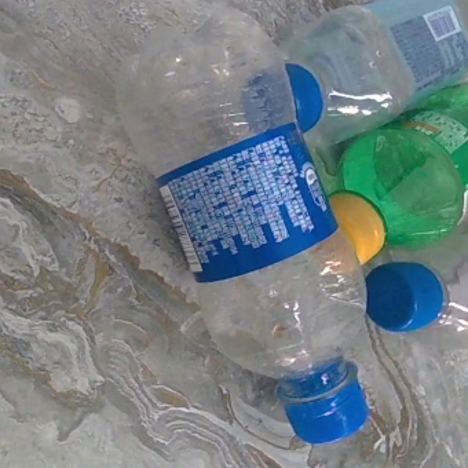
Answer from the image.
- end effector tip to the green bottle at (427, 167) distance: 18.1 centimeters
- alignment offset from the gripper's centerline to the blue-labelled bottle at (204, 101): 0.1 centimeters right and 2.0 centimeters up
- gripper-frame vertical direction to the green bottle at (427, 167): down
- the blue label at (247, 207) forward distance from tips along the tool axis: 8.8 centimeters
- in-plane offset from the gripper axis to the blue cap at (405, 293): 8.8 centimeters right and 6.9 centimeters down
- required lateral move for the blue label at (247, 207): right
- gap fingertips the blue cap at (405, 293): 16.5 centimeters
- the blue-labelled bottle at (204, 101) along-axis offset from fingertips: 10.5 centimeters
